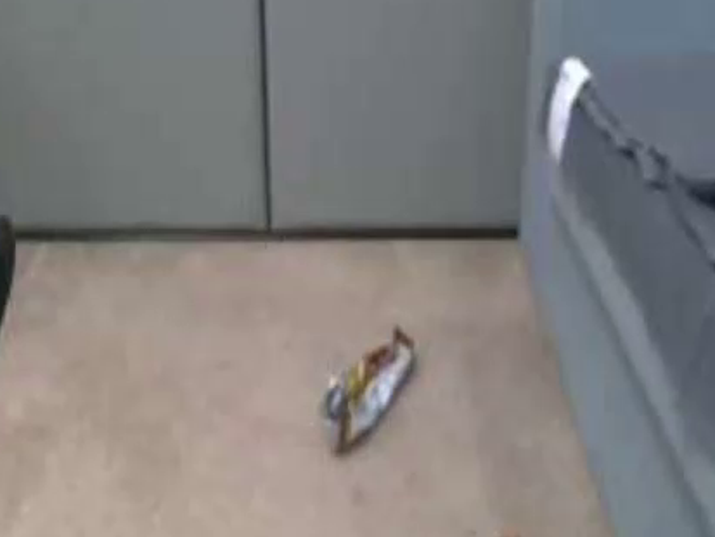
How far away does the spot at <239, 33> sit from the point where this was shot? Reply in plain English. The spot at <239, 33> is at a depth of 129.6cm.
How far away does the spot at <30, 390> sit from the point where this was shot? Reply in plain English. The spot at <30, 390> is at a depth of 104.3cm.
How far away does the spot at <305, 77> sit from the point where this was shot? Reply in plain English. The spot at <305, 77> is at a depth of 132.5cm.
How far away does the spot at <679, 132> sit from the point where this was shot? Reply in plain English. The spot at <679, 132> is at a depth of 75.2cm.
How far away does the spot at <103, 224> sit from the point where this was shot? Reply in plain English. The spot at <103, 224> is at a depth of 140.8cm.
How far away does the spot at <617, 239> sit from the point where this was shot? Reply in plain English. The spot at <617, 239> is at a depth of 76.4cm.
